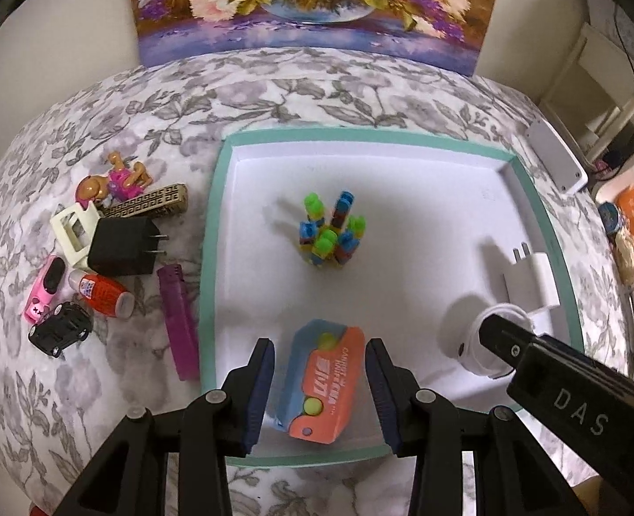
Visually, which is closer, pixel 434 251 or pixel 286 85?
pixel 434 251

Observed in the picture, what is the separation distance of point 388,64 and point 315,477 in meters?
0.490

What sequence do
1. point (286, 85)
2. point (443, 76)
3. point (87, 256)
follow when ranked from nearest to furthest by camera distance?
point (87, 256) → point (286, 85) → point (443, 76)

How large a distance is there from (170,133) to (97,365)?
0.236 m

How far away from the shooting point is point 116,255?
0.512ft

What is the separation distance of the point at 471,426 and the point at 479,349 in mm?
101

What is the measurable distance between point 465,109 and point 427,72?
0.350 ft

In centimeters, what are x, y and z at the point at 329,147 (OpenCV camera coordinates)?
(1.1, -9.6, 22.1)

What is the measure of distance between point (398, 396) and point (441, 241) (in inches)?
6.16

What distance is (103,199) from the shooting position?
189 mm

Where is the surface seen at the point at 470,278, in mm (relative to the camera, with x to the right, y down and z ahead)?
(120, 14, 188)

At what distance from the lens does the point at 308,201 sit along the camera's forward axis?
0.157 meters

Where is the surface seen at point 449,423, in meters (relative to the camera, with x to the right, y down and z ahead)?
(0.037, 0.045, 0.058)

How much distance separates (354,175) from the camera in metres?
0.220

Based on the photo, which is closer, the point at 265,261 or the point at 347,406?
the point at 347,406

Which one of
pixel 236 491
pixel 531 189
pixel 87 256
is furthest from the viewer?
pixel 531 189

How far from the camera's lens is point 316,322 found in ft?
0.494

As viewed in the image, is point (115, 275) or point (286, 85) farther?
point (286, 85)

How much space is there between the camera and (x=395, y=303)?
0.177 meters

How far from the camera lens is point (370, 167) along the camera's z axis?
225 millimetres

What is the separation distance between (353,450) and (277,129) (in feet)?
0.773

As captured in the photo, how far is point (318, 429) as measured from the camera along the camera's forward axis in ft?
0.409

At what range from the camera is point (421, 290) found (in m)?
0.182
